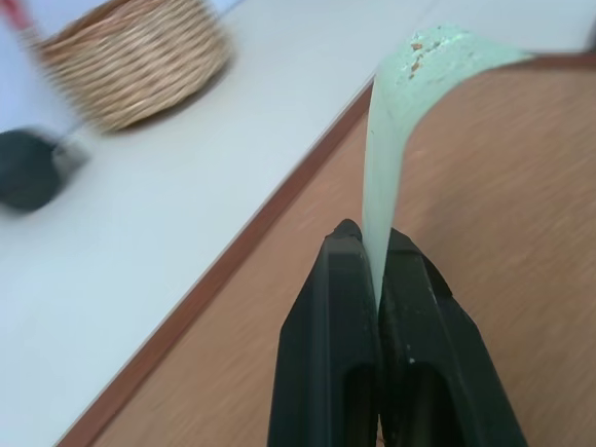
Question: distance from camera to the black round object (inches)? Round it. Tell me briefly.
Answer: It's about 16 inches away.

